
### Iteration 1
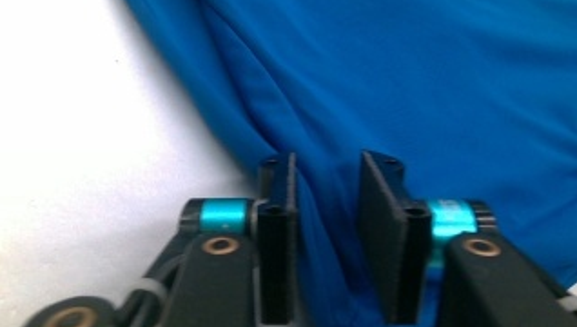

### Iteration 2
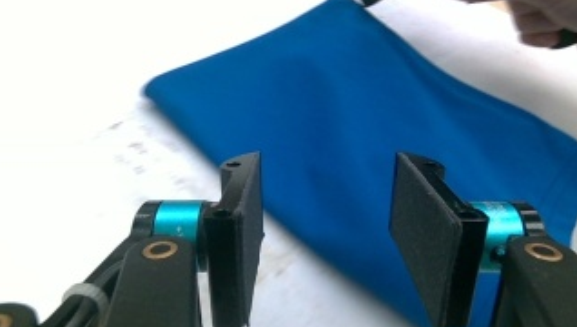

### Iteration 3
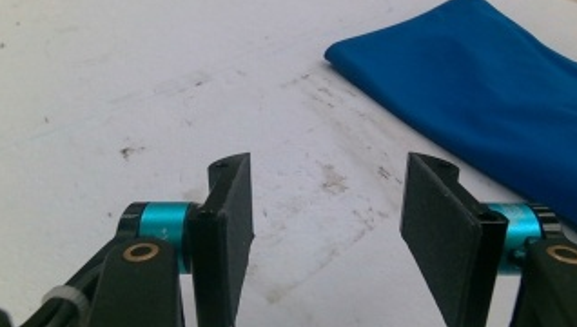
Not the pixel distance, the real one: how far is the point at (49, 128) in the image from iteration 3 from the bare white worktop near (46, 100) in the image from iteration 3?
around 28 mm
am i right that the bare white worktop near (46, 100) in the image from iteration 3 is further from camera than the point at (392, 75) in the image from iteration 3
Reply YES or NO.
NO
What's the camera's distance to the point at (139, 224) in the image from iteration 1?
around 101 mm
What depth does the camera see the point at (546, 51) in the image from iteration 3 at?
around 329 mm
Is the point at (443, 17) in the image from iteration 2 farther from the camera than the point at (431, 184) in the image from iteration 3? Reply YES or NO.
YES
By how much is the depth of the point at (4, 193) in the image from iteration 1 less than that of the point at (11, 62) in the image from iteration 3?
182 mm
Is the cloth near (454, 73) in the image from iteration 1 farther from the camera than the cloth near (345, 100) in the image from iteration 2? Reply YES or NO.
NO
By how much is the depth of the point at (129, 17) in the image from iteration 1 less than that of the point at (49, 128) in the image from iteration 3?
102 mm
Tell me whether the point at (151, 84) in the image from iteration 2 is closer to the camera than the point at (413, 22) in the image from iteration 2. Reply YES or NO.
YES
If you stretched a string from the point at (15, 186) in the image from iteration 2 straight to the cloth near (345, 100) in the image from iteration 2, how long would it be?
around 186 mm
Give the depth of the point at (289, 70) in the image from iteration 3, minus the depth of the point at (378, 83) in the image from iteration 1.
151 mm
